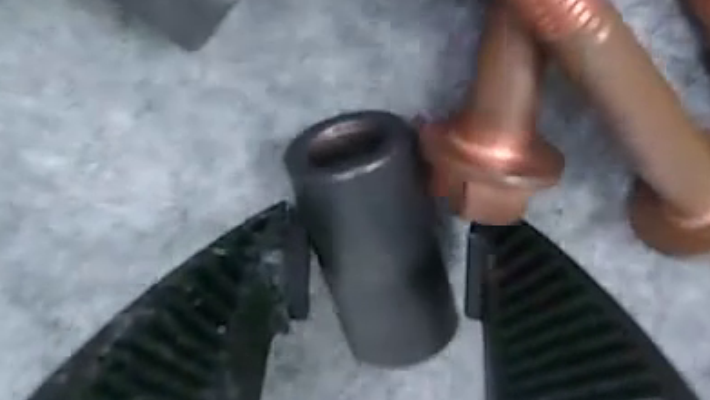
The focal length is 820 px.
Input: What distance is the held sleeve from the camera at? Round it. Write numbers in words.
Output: Twelve centimetres.
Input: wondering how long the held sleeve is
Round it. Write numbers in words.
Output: Four centimetres.
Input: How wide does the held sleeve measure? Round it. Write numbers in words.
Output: Two centimetres.
